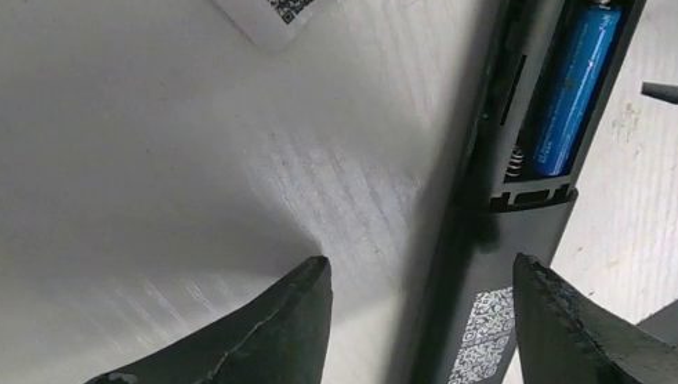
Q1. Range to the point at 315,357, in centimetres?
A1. ~12.9 centimetres

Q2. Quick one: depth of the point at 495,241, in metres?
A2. ~0.147 metres

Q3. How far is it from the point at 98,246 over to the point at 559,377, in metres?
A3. ~0.091 metres

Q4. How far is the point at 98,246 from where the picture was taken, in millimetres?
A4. ~126 millimetres

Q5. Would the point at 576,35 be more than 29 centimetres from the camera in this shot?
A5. no

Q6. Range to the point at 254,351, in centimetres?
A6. ~8.8 centimetres

